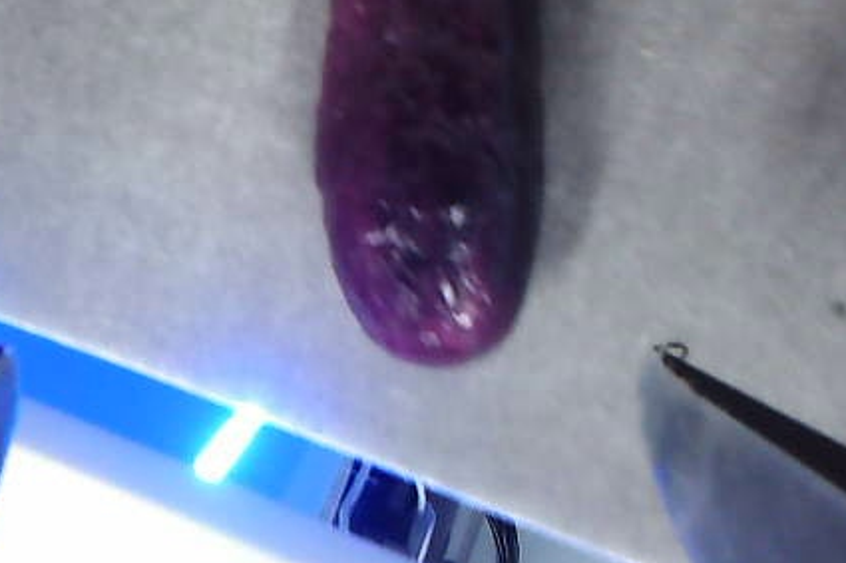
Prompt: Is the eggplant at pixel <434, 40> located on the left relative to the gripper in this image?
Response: No.

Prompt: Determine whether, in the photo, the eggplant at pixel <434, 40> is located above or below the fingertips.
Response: Above.

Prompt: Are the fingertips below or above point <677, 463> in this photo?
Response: Above.

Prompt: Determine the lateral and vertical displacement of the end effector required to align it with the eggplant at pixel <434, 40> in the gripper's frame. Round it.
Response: Right 2 cm; up 4 cm.

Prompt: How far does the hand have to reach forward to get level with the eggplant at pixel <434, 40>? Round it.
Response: 5 cm.

